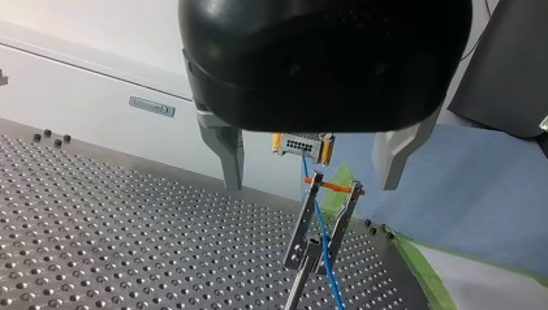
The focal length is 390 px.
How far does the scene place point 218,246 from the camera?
44.5 cm

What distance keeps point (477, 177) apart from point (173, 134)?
0.79 meters

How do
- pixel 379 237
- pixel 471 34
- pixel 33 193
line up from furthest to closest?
pixel 471 34 > pixel 379 237 > pixel 33 193

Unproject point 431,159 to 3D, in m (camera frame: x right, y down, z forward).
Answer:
(0.402, 0.012, 1.007)

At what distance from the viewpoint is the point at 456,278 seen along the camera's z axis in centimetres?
57.1

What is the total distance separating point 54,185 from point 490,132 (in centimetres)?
108.7

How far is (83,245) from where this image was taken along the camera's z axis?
0.38m

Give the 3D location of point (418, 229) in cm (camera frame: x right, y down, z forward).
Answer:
(30.7, 15.9, 83.4)

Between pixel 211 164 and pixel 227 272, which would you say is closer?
pixel 227 272

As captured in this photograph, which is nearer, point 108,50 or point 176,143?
point 176,143

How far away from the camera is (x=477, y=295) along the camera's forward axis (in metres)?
0.54

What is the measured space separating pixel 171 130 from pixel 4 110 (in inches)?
17.19

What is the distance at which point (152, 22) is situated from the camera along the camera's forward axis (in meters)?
1.27

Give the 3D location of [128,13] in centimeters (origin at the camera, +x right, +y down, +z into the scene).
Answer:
(-45.4, -43.9, 125.8)

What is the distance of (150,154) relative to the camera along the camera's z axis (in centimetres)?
110.3

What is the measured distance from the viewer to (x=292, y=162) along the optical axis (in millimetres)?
1120

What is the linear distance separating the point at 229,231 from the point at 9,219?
0.750 feet

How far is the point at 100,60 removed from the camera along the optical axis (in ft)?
3.69

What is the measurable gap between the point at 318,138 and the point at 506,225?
2.178 feet

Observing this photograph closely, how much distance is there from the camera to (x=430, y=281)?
52.6cm

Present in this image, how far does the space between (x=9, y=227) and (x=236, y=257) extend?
0.22m

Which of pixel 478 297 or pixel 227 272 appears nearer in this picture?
pixel 227 272

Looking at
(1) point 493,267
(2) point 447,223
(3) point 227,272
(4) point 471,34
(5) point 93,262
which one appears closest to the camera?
(5) point 93,262
